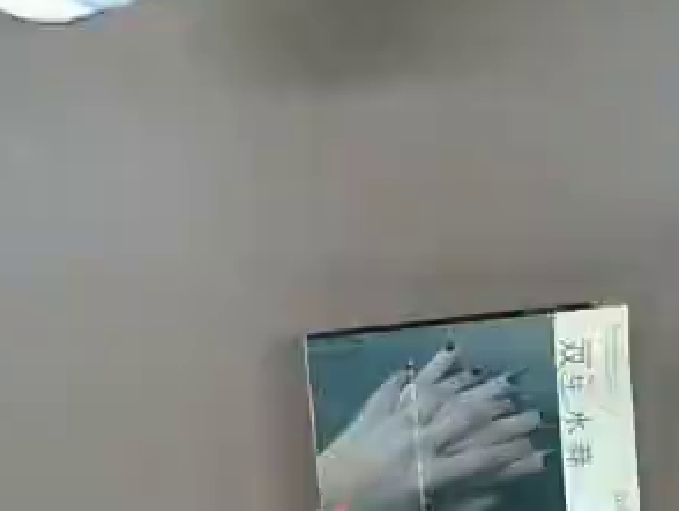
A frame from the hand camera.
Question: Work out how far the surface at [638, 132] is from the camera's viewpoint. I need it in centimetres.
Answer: The camera is 58.6 centimeters from the surface at [638, 132].

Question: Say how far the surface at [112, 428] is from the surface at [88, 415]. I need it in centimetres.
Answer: That's roughly 1.8 centimeters.

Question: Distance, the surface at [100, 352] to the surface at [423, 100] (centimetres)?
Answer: Around 26.7 centimeters.

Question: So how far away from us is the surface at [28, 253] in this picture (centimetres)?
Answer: 58.6 centimeters, roughly.

